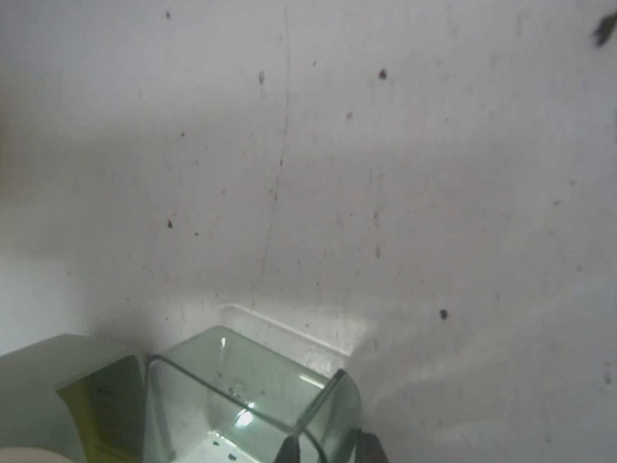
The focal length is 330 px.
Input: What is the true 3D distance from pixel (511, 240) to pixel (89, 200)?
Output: 14.7 cm
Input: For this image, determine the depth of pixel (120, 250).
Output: 13.0 cm
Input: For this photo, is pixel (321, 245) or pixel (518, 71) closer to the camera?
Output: Pixel (518, 71)
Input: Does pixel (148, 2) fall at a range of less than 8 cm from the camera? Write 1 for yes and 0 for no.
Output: 0
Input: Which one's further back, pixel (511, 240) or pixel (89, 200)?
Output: Pixel (89, 200)
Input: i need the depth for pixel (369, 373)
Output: 9.5 cm
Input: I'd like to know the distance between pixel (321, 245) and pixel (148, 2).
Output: 9.2 cm
